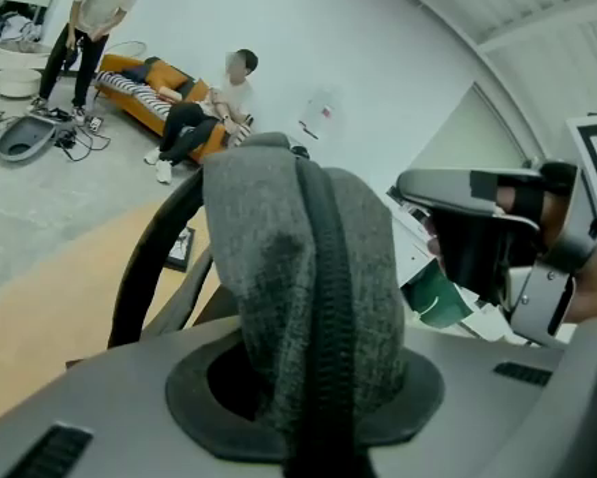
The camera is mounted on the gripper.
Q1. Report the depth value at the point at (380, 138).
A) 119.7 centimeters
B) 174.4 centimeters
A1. B

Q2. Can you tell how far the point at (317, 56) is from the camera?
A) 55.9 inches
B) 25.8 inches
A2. A

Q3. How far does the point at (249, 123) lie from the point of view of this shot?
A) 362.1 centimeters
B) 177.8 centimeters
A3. B

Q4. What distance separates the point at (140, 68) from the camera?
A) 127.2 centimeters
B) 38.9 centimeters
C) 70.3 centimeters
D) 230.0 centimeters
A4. A

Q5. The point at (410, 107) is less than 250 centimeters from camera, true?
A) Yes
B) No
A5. A

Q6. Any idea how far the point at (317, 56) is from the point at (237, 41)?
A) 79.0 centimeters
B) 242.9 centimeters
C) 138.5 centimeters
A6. A

